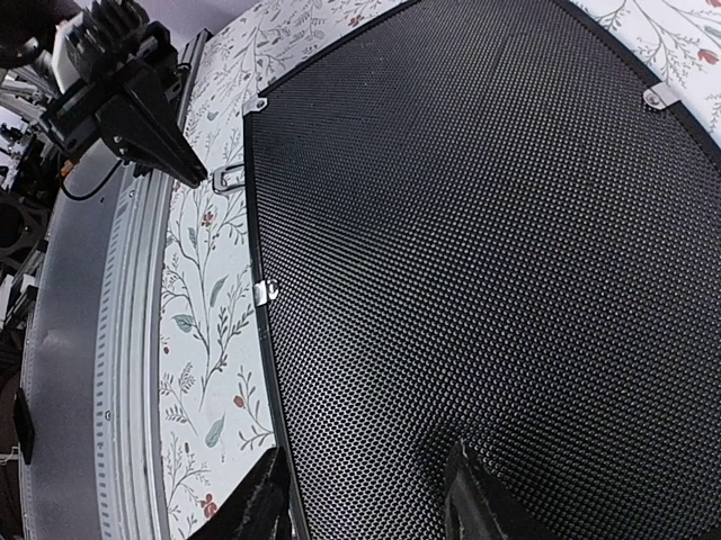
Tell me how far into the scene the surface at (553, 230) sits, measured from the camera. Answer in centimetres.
About 11.7 cm from the camera.
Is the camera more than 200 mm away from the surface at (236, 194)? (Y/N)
Y
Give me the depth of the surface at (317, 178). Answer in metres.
About 0.177 m from the camera.
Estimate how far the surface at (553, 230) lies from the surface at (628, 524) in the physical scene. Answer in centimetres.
Straight line: 9.8 cm.
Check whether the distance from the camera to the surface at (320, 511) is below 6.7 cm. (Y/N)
N
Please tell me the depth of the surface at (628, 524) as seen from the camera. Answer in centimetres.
7.5 cm or so.
